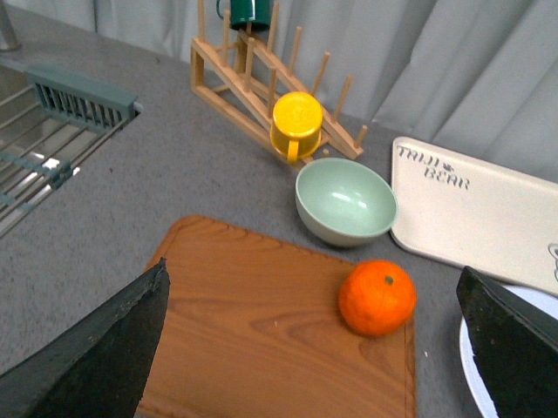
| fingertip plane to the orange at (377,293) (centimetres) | 17 |
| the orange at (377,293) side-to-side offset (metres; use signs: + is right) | 0.08 |
